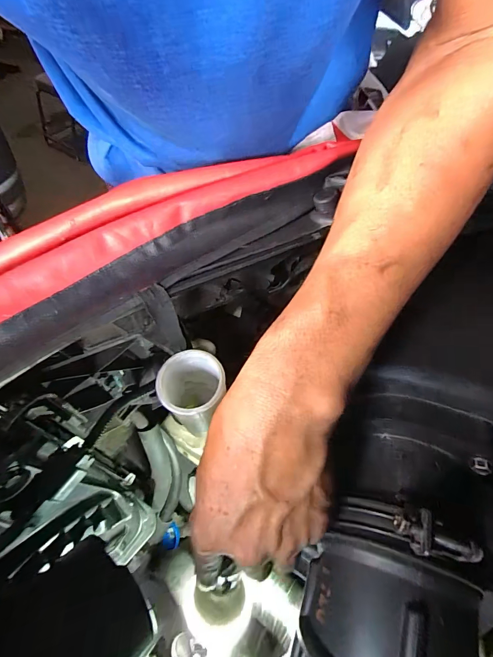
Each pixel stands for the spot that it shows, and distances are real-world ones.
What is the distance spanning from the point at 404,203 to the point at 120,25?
0.577ft

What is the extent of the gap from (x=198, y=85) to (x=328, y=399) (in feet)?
0.677

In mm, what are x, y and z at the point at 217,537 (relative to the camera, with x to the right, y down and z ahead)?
(-16, 113, 189)

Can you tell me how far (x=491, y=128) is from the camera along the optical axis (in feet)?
0.596

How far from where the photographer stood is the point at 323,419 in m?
0.179

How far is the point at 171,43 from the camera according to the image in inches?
7.32

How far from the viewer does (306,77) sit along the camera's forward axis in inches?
9.39

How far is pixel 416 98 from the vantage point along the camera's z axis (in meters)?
0.190

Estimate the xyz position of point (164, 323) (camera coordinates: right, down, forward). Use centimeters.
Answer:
(-6.3, -0.4, 26.6)

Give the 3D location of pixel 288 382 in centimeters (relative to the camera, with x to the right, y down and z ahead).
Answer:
(2.1, 2.7, 17.7)

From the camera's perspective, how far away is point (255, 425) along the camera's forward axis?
0.179 metres

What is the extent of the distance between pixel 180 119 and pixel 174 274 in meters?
0.115

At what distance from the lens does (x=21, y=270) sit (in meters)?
0.233

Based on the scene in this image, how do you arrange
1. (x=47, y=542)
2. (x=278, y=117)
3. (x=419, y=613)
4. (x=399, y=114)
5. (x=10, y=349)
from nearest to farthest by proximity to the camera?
(x=419, y=613), (x=399, y=114), (x=10, y=349), (x=278, y=117), (x=47, y=542)

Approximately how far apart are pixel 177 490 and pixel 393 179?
0.537 m

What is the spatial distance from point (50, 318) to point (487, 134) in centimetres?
28.2

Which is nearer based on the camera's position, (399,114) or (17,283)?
(399,114)

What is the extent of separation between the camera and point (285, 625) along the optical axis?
0.414 m

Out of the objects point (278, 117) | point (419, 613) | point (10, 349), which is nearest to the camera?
point (419, 613)

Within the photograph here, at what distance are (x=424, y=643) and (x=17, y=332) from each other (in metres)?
0.280

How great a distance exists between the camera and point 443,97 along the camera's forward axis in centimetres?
18.1

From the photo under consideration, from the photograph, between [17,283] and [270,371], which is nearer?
[270,371]

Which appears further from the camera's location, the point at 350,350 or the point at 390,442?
the point at 390,442
